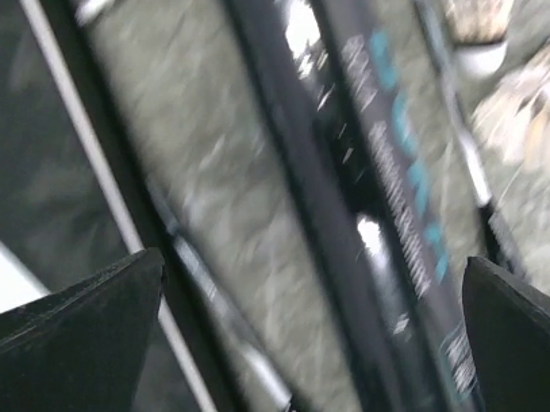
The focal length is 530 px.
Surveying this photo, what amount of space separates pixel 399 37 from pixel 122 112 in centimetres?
14.8

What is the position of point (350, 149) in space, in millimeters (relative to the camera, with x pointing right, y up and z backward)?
(32, 24, -218)

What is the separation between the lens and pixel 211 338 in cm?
26.4

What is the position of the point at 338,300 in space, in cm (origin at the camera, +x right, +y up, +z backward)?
(3.0, -4.4, -24.4)

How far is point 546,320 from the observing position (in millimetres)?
91

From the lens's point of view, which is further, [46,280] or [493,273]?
[46,280]

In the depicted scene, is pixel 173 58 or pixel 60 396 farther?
pixel 173 58

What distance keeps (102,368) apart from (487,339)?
3.39 inches

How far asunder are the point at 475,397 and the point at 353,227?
0.357 ft

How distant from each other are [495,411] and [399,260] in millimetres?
118

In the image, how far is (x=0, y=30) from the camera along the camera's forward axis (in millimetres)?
211

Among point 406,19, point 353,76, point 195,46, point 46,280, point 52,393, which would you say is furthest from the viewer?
point 406,19

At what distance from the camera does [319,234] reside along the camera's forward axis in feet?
0.772

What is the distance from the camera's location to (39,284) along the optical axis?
0.235 meters

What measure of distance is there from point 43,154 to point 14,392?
6.17 inches

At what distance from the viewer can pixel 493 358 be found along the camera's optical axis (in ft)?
0.377

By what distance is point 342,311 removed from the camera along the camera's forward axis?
0.246m

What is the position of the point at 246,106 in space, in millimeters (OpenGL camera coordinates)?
(-14, 50, -266)

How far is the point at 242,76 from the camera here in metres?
0.264

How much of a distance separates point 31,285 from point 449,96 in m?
0.229

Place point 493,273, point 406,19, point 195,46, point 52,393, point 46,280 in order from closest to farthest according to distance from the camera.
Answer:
point 52,393 < point 493,273 < point 46,280 < point 195,46 < point 406,19

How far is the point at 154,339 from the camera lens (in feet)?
0.808
